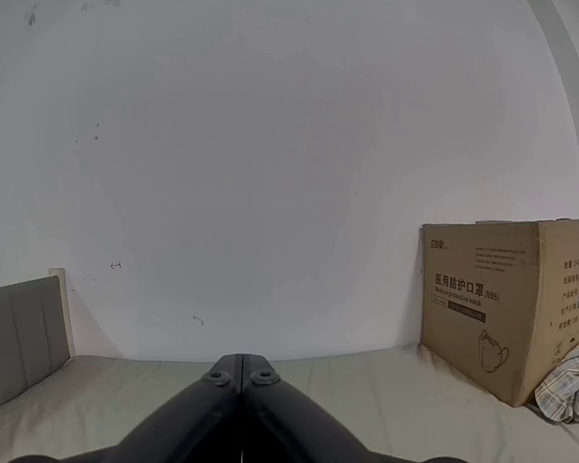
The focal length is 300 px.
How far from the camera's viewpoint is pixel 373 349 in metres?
1.176

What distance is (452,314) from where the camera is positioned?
97.2 cm

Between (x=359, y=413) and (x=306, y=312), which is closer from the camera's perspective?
(x=359, y=413)

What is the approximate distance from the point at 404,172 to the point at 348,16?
77.5 cm

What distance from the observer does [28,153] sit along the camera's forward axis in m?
0.994

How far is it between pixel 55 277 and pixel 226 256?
721 mm

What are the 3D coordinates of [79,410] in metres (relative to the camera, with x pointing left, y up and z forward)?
(0.576, -0.526, 0.611)

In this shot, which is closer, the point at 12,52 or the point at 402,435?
the point at 402,435

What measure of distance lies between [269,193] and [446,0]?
4.938 feet

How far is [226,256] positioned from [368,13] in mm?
1305

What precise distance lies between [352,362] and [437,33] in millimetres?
1579

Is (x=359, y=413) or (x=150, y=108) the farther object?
(x=150, y=108)

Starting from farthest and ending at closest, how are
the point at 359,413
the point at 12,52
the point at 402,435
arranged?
the point at 12,52
the point at 359,413
the point at 402,435

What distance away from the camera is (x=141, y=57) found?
3.487 feet

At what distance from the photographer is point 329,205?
115.5cm

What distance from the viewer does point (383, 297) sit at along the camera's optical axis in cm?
118.3

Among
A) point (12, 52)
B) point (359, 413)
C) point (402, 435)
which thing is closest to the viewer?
point (402, 435)

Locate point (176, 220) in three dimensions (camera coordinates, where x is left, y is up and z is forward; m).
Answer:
(0.428, 0.041, 1.087)

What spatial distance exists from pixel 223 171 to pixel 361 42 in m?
0.865

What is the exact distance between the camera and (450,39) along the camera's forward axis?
47.93 inches

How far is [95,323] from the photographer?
1038 mm

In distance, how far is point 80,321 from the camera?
1.028 metres

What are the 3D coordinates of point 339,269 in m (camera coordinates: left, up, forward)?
(-0.196, -0.147, 1.160)
